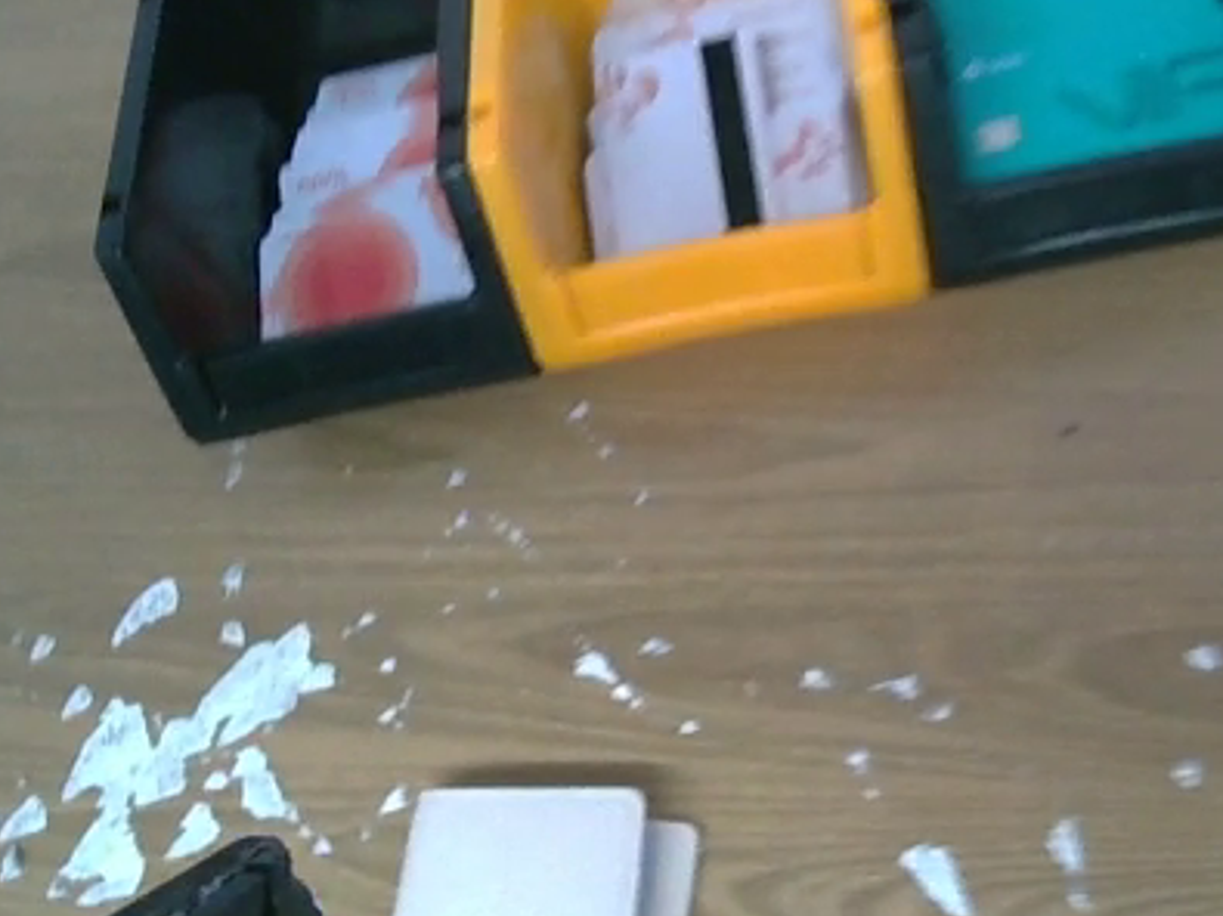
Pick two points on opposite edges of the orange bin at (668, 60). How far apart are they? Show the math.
Physical span: about 12.1 cm
Edge pixels: (469, 99), (885, 18)
Span in the image = sqrt((885 - 469)^2 + (99 - 18)^2) = 424 px
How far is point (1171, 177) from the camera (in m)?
0.330
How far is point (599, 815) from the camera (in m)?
0.321
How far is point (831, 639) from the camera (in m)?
0.345
